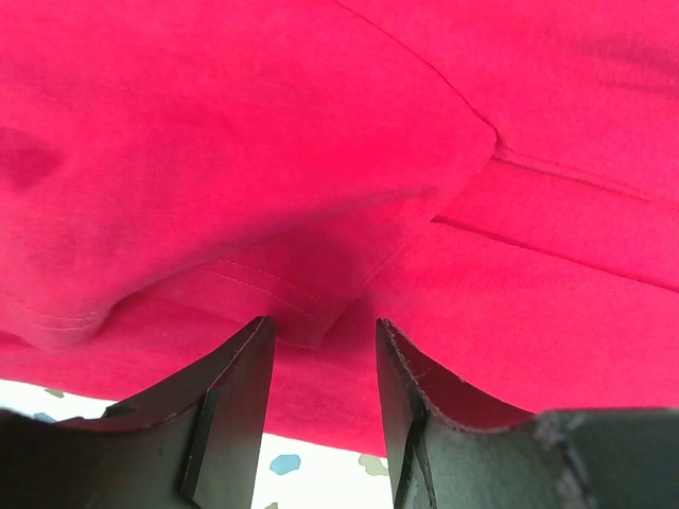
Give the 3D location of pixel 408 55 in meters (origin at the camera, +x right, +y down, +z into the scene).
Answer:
(0.019, -0.063, 0.128)

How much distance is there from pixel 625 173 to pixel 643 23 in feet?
0.150

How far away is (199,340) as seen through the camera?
159mm

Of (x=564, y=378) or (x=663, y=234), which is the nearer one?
(x=663, y=234)

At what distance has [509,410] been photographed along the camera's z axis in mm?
70

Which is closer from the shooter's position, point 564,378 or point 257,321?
point 257,321

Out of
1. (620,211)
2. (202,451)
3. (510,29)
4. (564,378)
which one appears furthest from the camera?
(564,378)

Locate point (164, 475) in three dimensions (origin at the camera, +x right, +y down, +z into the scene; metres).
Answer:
(-0.025, 0.030, 0.057)

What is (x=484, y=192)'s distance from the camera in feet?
0.481

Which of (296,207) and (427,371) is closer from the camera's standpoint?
(427,371)

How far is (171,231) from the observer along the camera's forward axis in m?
0.130

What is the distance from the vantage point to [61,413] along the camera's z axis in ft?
0.582

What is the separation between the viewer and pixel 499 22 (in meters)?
0.121

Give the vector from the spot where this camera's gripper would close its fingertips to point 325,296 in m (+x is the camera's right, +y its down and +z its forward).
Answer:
(0.000, -0.010, 0.006)

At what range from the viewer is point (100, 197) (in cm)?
12.6

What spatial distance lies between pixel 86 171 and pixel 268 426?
0.122m

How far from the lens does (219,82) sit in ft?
0.423

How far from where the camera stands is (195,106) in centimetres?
13.0

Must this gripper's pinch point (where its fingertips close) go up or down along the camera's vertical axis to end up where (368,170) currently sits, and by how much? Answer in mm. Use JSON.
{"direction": "up", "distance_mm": 53}

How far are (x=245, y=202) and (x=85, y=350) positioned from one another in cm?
8.9

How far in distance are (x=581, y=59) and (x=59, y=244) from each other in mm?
169

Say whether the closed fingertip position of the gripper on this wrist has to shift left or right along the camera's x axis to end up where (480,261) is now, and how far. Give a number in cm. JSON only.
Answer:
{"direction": "right", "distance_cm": 5.8}

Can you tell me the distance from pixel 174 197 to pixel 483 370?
13.5 cm

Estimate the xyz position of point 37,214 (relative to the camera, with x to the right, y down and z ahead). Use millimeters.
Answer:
(-93, -13, 123)

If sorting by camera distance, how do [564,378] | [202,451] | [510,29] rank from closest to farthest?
[202,451] < [510,29] < [564,378]

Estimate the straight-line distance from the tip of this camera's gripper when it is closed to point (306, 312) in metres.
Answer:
0.010

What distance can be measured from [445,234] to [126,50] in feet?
0.394
